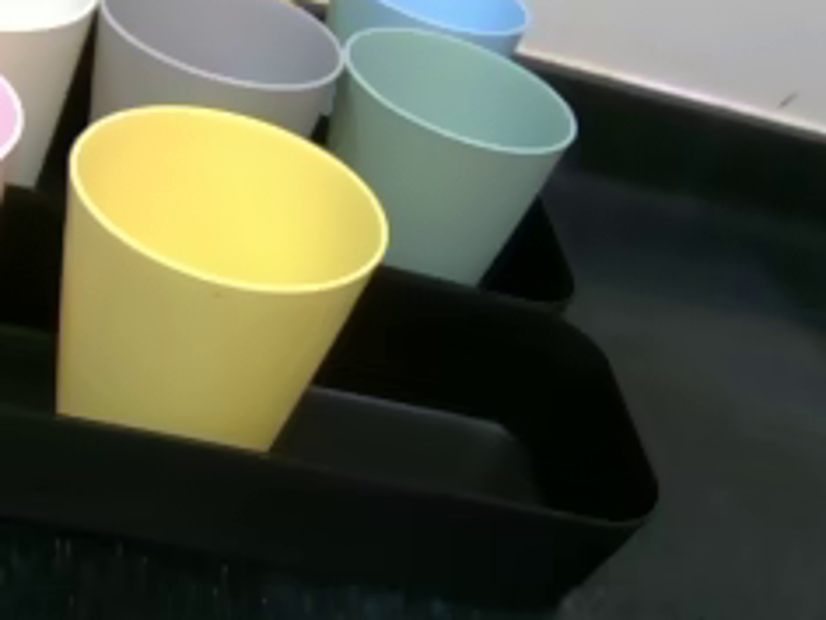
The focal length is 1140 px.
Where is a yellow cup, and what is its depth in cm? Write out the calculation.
Position in the image: (229, 229)
Opposite edges: (184, 436), (244, 116)
Apparent size = √((244 - 184)² + (436 - 116)²) = 326 px
Actual size ≈ 9.0 cm
Distance = focal length × actual size / apparent size = 1140 × 9.0 / 326 = 31.5 cm
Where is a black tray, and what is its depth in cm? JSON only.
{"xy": [432, 443], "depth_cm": 37.5}
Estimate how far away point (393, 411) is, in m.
0.383
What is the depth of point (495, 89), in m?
0.418
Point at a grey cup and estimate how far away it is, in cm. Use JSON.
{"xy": [183, 12], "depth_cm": 40.4}
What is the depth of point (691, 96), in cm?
63.2
